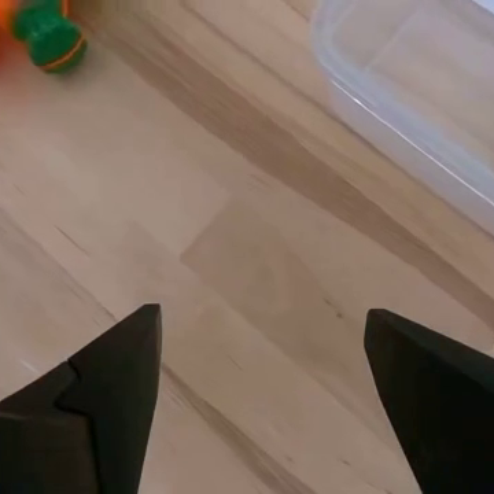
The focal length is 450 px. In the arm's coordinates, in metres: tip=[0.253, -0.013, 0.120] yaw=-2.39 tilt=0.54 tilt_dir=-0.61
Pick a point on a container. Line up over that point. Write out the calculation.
Container: pixel (468, 137)
Going straight down, the gripper lands at: (268, 325)
Offset right in the image ≈ 0.111 m
Offset up in the image ≈ 0.101 m
Image right, in the arm's axes = (cos(yaw), sin(yaw)) = (cos(-2.39), sin(-2.39)) = (-0.731, -0.683)
Image up, in the arm's axes = (-sin(yaw), cos(yaw)) = (0.683, -0.731)
Move = offset right × image right + offset up × image up = 0.111 × (-0.731, -0.683) + 0.101 × (0.683, -0.731) = (-0.012, -0.150) m
Target = tip + move = (0.253, -0.013) + (-0.012, -0.150) = (0.241, -0.163) m
Distance to move = √((-0.012)² + (-0.150)²) = 0.150 m
Lined up already (within 0.02 m)? 0.150 ≥ 0.02, so no
